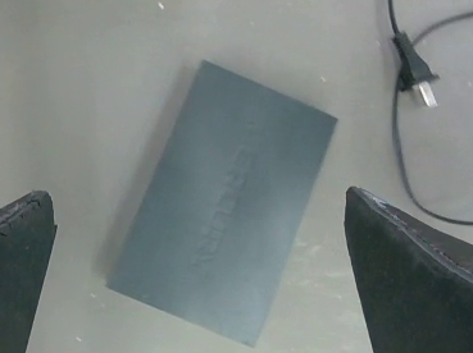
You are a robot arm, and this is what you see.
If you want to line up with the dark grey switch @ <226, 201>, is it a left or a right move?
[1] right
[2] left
[1] right
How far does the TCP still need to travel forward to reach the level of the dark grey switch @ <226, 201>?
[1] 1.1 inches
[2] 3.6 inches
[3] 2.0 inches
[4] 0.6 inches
[2] 3.6 inches
